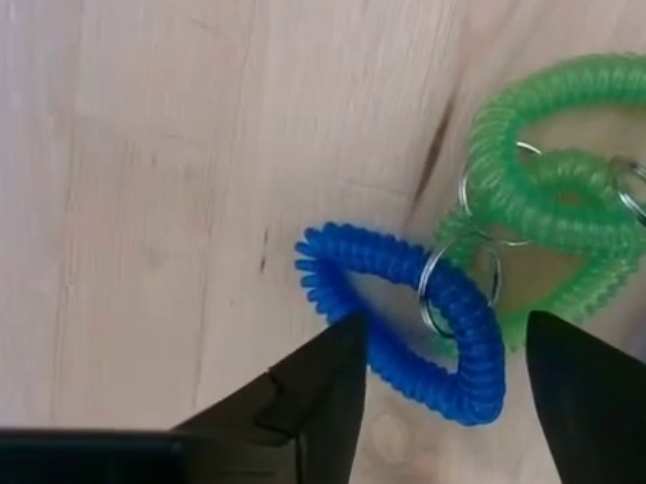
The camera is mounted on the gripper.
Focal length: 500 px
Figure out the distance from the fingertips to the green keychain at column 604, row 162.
It measures 5.3 cm.
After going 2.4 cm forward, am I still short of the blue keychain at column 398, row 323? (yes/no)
no
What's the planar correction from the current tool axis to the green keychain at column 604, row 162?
It's 3.7 cm to the right and 3.7 cm up in the gripper's frame.
